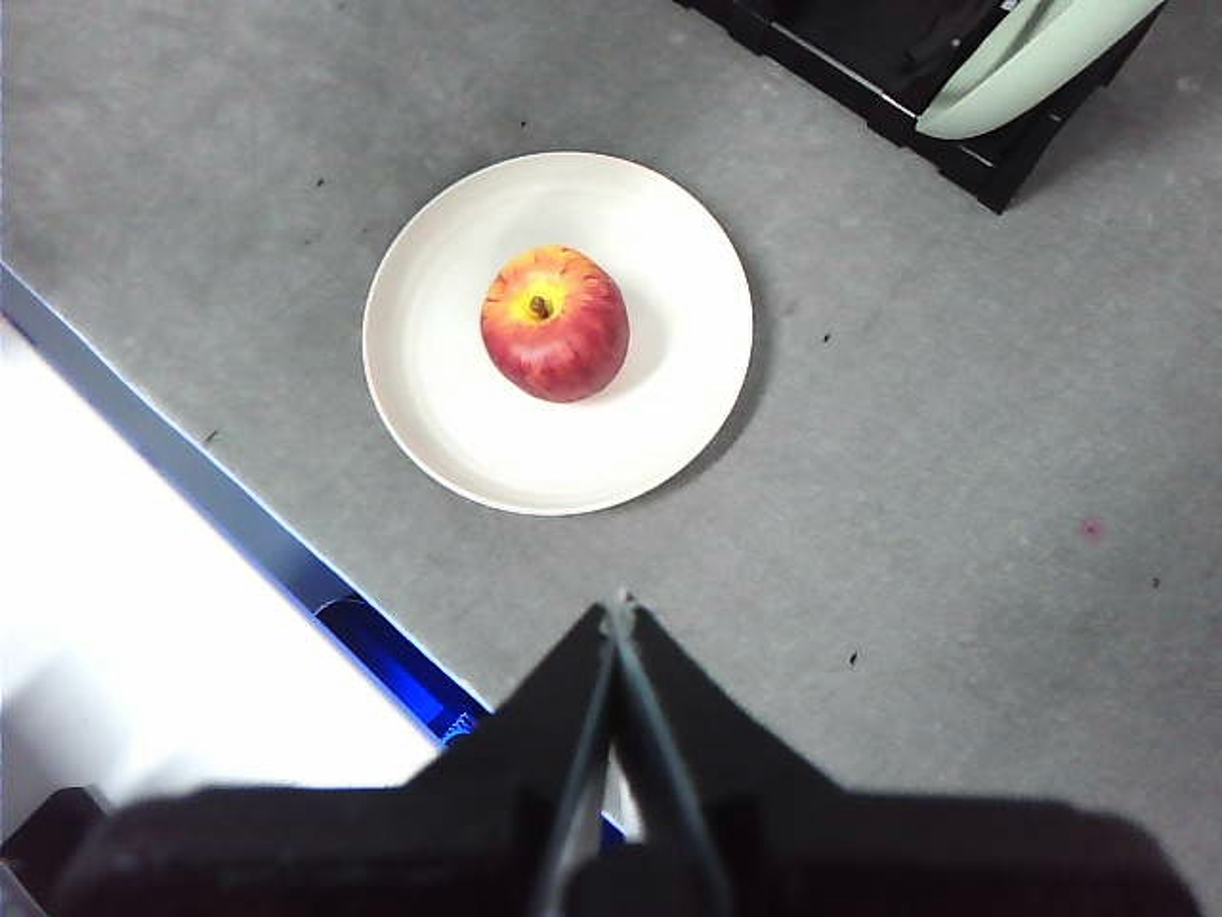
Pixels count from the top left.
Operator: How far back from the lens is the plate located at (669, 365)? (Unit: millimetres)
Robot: 451 millimetres.
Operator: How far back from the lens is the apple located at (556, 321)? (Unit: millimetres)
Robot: 395 millimetres.
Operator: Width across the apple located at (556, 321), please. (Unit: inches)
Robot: 3 inches.
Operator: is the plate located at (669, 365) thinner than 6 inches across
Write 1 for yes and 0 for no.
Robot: 0
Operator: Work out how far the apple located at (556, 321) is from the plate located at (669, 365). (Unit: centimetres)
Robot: 8 centimetres.
